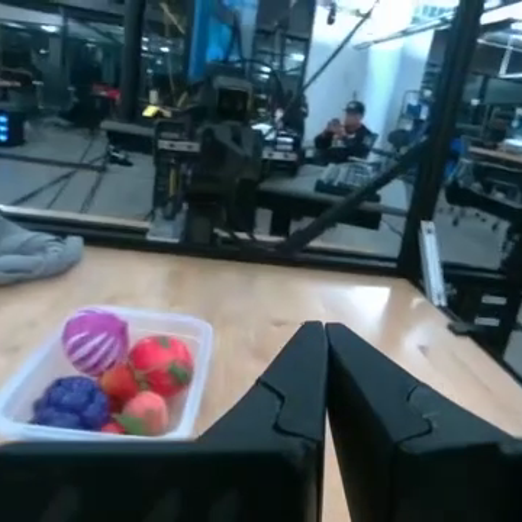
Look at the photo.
1. Is the large red fruit @ (x=160, y=361) more than 3 in in width? Reply YES or NO.
NO
2. distance camera the large red fruit @ (x=160, y=361)
Reply in plain English.
Estimated at 14.4 in.
